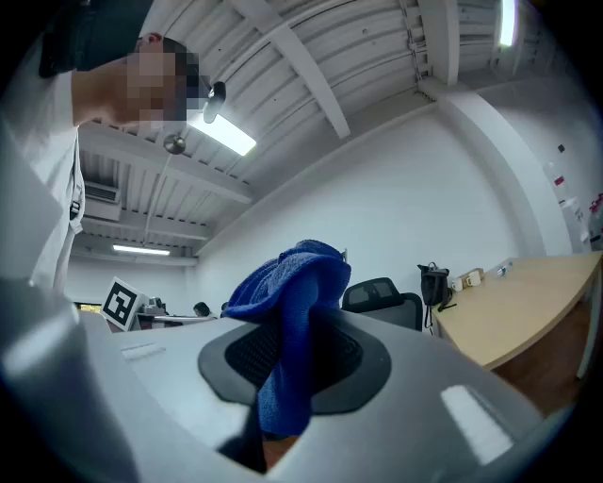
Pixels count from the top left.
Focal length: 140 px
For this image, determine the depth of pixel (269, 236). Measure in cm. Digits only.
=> 188.4
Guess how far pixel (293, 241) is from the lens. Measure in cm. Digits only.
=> 166.5
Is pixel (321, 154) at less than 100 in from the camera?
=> yes
